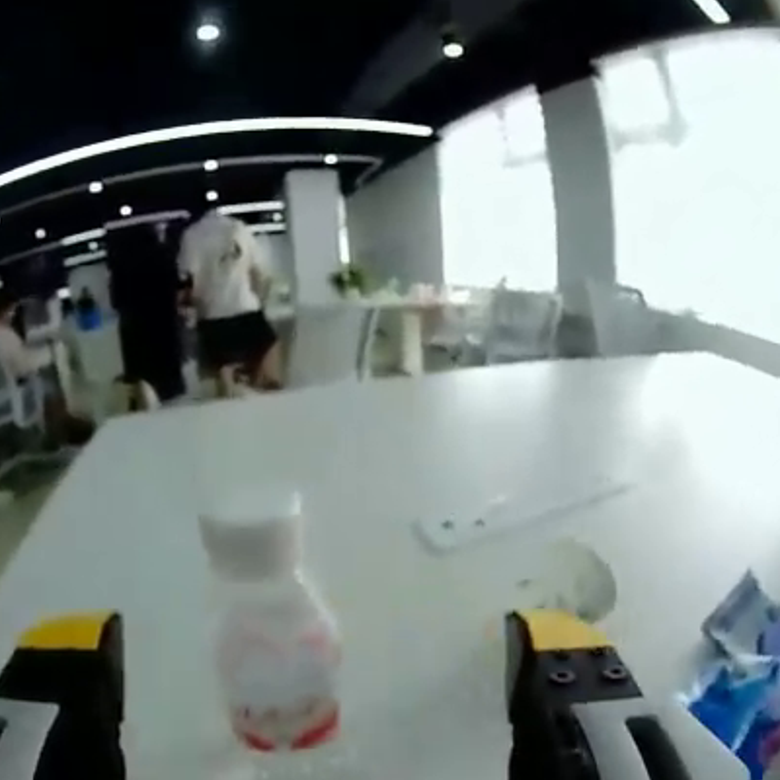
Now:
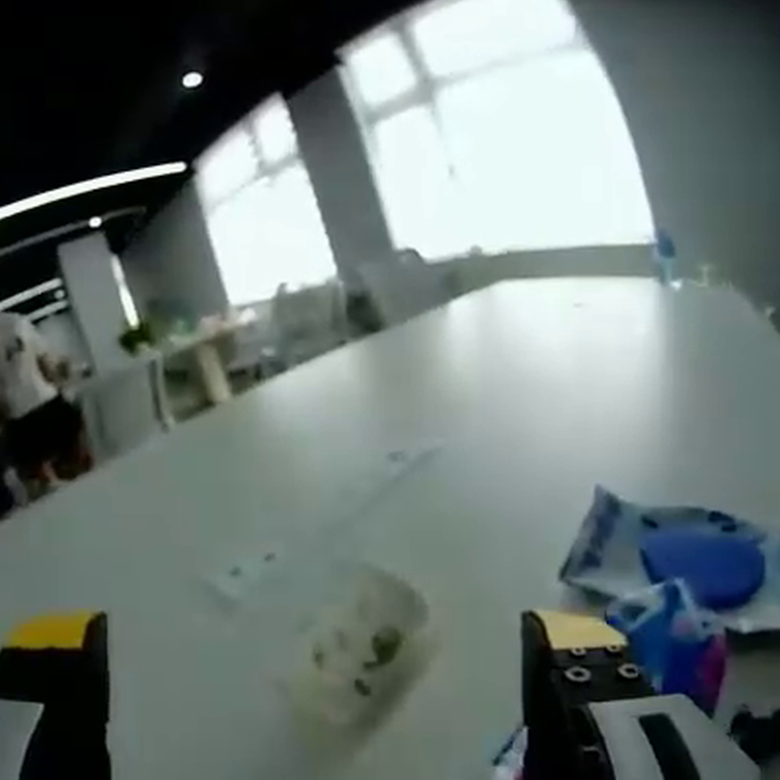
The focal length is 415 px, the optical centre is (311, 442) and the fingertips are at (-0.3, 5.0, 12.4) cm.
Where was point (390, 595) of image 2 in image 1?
[600, 579]
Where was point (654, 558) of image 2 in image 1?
[766, 643]
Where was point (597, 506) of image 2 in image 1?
[744, 583]
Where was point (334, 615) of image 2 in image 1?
[560, 579]
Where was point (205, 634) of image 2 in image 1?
[408, 568]
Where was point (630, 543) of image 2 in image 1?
[756, 624]
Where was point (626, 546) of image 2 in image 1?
[752, 625]
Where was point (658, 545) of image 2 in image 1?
[772, 635]
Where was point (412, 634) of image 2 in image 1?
[600, 619]
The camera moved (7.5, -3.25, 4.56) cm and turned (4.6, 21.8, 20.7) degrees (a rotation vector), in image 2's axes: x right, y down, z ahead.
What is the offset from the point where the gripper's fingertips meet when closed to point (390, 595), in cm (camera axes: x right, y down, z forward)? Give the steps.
Same point in image 1: (600, 579)
Lens distortion: too large to triangulate
Estimated depth ≈ 21.4 cm
Right of the camera ≈ 4.4 cm
Down from the camera ≈ 8.4 cm
From the fingertips = (right, down, depth) − fingertips = (4.4, 8.4, 21.4) − (-0.3, 5.0, 12.4) = (4.7, 3.4, 9.0) cm
Would closing now pinch that exact spot? no
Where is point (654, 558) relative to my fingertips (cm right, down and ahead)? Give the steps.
Same point in image 1: (766, 643)
Lens distortion: too large to triangulate
Estimated depth ≈ 20.2 cm
Right of the camera ≈ 23.4 cm
Down from the camera ≈ 8.0 cm
From the fingertips = (right, down, depth) − fingertips = (23.4, 8.0, 20.2) − (-0.3, 5.0, 12.4) = (23.7, 3.0, 7.8) cm
Would closing now pinch that exact spot? no
